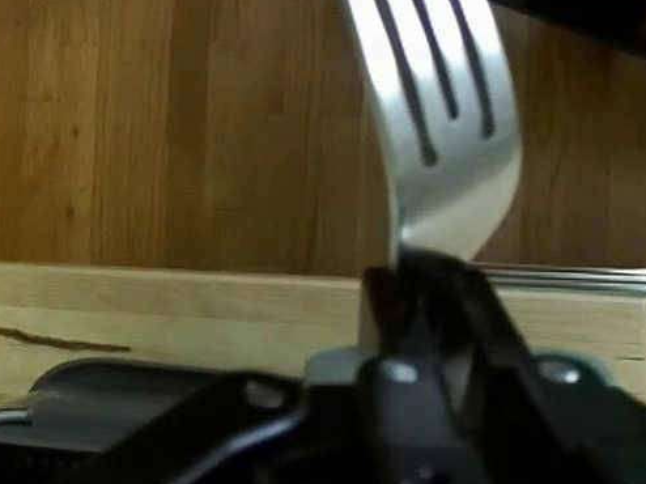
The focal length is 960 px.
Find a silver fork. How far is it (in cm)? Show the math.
Location: (464, 185)
Edge pixels: (364, 70), (500, 41)
Apparent span = √((500 − 364)² + (70 − 41)²) = 139 px
Actual span ≈ 2.2 cm
Depth = focal length × actual span / apparent span = 960 × 2.2 / 139 = 15.2 cm
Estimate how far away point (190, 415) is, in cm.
11.6
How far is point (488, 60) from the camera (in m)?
0.145
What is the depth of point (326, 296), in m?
0.480
